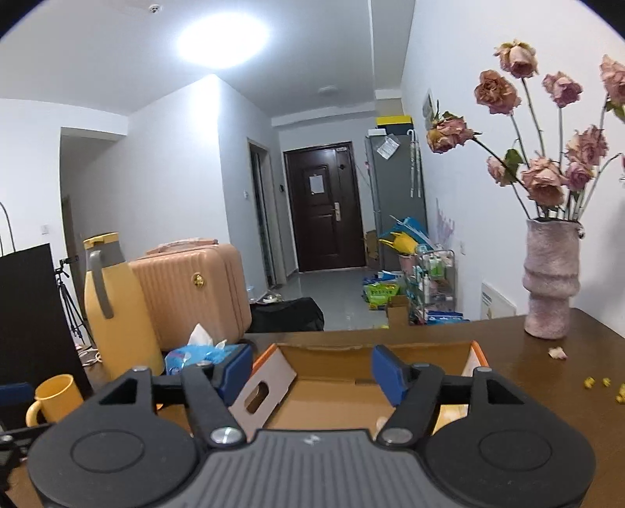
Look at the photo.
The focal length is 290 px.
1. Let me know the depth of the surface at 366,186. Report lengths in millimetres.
4553 mm from the camera.
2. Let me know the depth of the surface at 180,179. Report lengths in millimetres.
2729 mm from the camera.
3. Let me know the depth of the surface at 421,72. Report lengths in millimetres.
1797 mm from the camera.
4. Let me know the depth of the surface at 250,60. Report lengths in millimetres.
2333 mm from the camera.
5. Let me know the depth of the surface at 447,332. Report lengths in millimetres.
580 mm from the camera.
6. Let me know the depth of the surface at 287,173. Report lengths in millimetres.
4756 mm from the camera.
